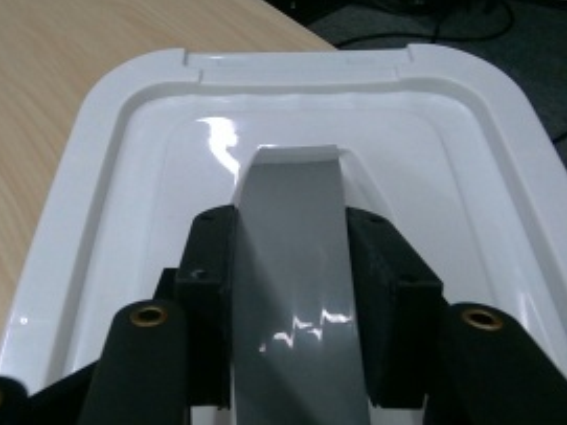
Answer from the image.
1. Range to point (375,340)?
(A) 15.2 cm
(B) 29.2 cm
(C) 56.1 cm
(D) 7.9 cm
(D)
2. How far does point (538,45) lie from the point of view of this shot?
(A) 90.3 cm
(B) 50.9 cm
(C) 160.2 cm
(C)
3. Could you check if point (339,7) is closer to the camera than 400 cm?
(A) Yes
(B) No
(A)
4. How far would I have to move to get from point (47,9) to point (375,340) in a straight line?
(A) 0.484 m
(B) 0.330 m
(A)
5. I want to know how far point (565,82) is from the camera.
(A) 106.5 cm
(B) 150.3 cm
(B)
